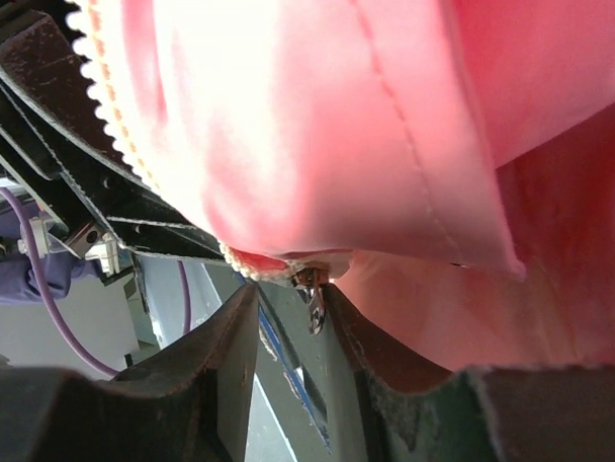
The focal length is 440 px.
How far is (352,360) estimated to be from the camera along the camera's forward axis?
82mm

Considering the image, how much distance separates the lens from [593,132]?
0.347 feet

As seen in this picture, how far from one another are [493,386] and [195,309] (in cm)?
46.9

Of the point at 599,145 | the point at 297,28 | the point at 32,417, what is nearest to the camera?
the point at 32,417

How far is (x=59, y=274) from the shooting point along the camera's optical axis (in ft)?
4.158

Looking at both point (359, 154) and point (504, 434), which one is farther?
point (359, 154)

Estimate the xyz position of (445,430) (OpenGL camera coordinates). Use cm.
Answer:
(1.2, -1.7, -3.8)

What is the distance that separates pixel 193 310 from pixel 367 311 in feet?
1.106

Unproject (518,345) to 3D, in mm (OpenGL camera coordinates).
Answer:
(63, -34, -132)

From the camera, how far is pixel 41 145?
14.5 cm

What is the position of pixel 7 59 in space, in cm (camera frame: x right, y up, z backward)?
(-8.2, 4.7, -11.6)

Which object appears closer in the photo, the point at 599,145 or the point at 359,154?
the point at 359,154

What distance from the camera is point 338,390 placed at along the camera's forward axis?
92 mm

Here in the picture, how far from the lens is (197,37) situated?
6.5 cm

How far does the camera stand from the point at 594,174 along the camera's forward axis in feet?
0.351

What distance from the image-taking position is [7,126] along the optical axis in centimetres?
13.3

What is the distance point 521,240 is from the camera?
0.126m

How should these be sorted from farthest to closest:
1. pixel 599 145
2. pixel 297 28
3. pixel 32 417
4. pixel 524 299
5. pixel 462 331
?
pixel 462 331, pixel 524 299, pixel 599 145, pixel 297 28, pixel 32 417

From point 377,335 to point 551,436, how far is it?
6.5 centimetres

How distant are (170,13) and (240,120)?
19mm

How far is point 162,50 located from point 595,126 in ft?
0.321

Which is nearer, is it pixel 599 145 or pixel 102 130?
pixel 599 145
